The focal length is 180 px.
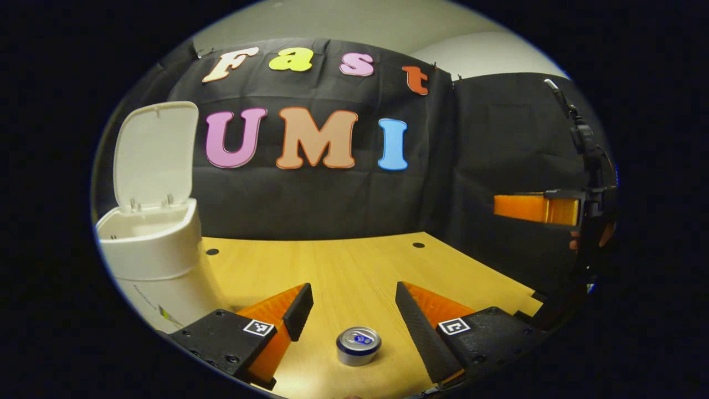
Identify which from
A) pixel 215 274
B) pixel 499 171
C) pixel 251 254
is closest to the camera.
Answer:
pixel 215 274

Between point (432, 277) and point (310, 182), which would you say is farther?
point (310, 182)

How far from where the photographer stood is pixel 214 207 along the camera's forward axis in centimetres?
61.4

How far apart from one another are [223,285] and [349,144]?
75.1cm

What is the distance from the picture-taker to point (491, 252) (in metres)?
0.678

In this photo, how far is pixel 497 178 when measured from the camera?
0.673 meters

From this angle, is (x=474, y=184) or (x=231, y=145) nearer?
(x=231, y=145)

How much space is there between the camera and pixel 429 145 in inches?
31.63

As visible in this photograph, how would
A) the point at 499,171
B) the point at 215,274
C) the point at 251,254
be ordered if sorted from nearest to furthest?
the point at 215,274
the point at 251,254
the point at 499,171

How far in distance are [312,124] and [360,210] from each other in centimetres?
50.0

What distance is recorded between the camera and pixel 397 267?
51.6 cm

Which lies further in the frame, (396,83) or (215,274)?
(396,83)

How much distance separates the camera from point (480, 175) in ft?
2.397

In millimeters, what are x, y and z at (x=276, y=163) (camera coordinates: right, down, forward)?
(-331, -181, 680)

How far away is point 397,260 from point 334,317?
0.336 metres

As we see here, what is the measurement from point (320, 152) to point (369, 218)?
16.36 inches

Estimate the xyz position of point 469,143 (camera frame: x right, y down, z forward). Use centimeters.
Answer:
(62.3, -34.8, 75.1)

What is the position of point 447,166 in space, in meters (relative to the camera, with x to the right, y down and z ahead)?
(0.514, -0.215, 0.859)

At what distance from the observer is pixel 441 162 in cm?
84.6

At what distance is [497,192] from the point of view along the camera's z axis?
2.215ft

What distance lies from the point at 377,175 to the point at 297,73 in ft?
2.301

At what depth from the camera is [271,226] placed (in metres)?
0.730

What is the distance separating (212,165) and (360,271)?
77.6 centimetres
